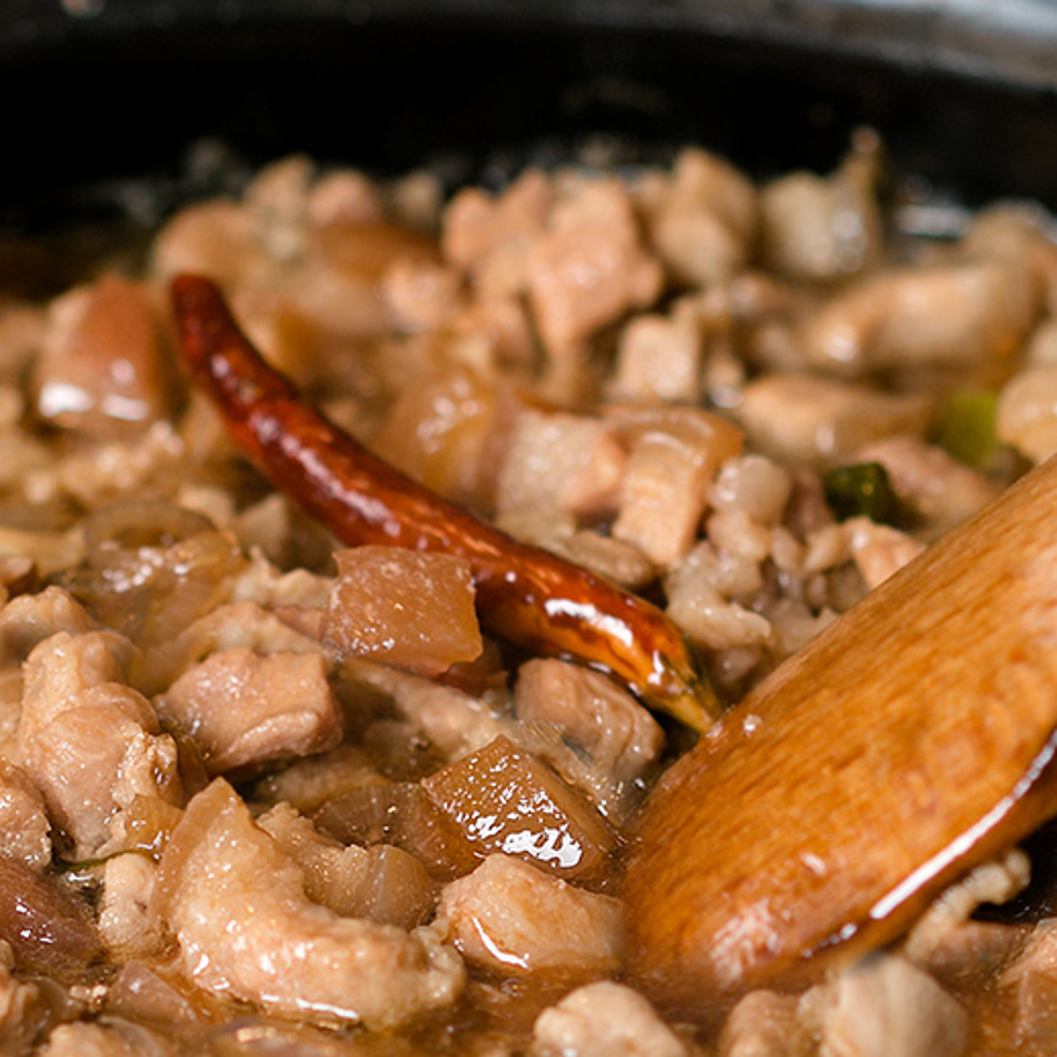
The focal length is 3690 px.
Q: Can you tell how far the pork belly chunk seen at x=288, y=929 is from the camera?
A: ~10.4 in.
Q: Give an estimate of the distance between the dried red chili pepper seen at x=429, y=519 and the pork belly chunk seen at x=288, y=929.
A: ~2.0 in.
